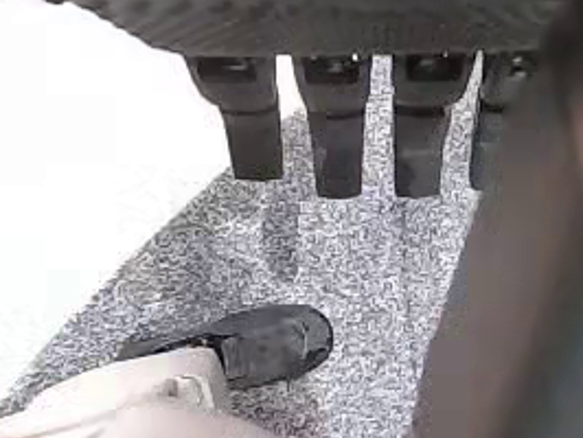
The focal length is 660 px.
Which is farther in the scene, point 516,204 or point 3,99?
point 3,99

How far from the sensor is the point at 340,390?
620 millimetres

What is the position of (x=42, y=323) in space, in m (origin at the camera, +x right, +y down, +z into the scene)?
(-0.216, 0.092, 0.608)

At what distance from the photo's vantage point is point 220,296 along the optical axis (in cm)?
62.2

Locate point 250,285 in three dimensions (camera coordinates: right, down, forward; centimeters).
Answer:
(-3.6, 6.3, 62.5)

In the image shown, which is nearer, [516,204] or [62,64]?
[516,204]

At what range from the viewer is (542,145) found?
68 mm

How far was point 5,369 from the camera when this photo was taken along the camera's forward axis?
602mm

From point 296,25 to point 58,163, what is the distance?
0.580m

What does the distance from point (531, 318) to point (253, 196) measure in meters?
0.570

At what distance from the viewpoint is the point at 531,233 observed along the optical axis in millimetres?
68

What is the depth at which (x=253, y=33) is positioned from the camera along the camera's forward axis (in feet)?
0.286

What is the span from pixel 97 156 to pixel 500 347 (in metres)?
0.591

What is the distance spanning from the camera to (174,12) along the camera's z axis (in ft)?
0.252

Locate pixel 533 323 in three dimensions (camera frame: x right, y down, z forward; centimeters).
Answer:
(2.5, 1.1, 6.7)

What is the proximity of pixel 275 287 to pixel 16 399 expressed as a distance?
241mm

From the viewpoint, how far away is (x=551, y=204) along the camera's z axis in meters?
0.064

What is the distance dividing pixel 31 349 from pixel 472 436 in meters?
0.587

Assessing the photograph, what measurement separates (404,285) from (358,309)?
51 mm

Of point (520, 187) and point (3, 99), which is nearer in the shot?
point (520, 187)

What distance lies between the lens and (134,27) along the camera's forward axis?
0.274ft
